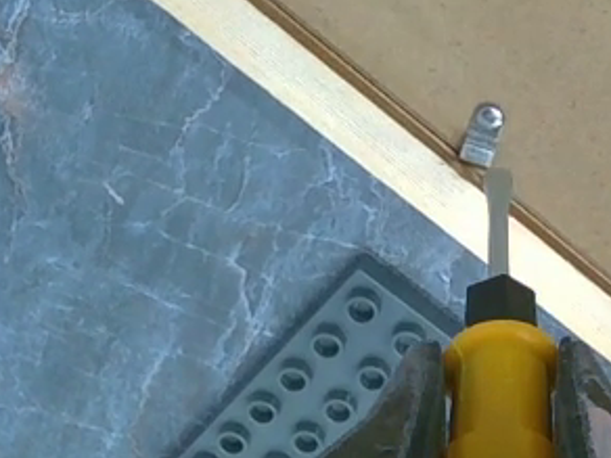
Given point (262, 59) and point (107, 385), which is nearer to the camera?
point (262, 59)

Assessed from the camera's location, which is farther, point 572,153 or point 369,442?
point 572,153

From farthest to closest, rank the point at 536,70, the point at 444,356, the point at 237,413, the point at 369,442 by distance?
the point at 237,413, the point at 536,70, the point at 444,356, the point at 369,442

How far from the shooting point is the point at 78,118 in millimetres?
256

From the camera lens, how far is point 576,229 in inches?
8.87

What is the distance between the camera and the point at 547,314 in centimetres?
24.4

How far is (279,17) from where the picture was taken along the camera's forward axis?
8.42 inches

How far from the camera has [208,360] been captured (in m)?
0.283

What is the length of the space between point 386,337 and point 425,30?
0.087m

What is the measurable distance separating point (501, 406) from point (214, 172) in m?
0.150

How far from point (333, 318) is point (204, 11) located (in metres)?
0.090

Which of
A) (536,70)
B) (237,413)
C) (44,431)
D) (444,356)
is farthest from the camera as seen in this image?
(44,431)

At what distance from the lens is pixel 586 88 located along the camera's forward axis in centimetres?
20.8

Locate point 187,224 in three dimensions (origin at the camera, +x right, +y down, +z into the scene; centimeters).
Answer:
(-3.1, -0.1, 26.3)

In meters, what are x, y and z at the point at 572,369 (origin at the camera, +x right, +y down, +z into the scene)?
(0.037, 0.020, 0.121)

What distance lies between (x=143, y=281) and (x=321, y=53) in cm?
9.5

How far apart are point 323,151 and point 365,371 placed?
0.204 feet

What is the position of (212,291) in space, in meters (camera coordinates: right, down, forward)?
(-0.025, 0.018, 0.271)

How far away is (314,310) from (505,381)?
14.7 cm

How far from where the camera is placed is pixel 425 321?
0.814 feet

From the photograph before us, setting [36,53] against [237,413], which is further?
[237,413]

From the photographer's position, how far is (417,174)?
8.60 inches

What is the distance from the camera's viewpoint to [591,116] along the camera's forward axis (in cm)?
21.1
